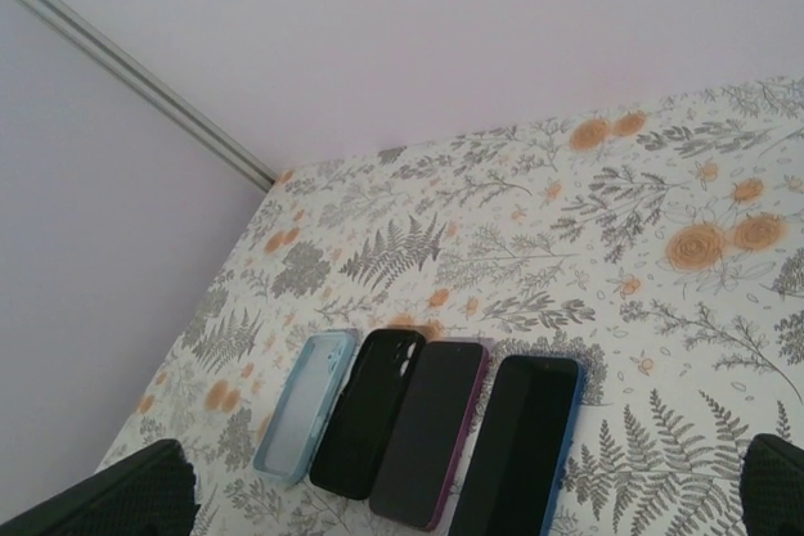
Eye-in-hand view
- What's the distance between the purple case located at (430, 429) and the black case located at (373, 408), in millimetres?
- 76 millimetres
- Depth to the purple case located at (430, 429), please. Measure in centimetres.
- 43.3 centimetres
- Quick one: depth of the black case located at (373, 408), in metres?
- 0.488 metres
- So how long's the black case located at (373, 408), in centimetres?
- 15.2 centimetres
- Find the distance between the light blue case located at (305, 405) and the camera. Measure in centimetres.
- 55.3 centimetres
